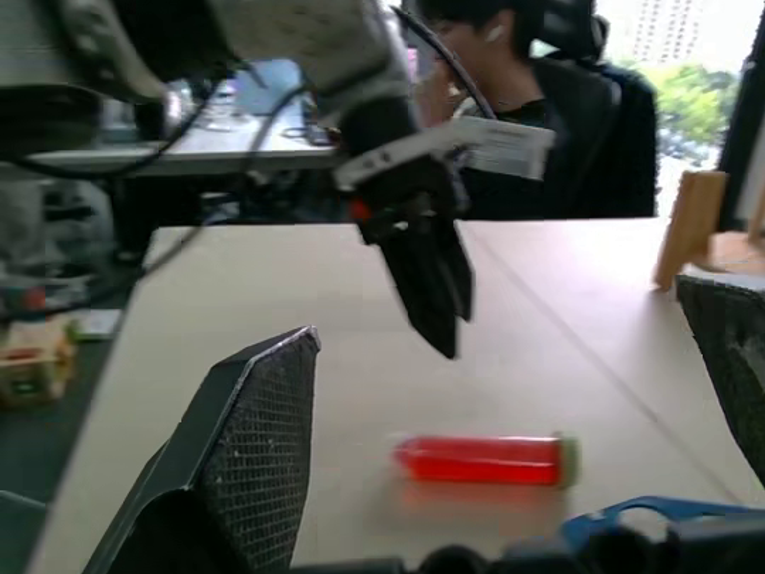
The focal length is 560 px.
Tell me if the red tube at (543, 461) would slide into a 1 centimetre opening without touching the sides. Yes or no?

no

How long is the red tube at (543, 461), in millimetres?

103 millimetres

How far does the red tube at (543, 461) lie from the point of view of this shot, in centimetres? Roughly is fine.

32 centimetres

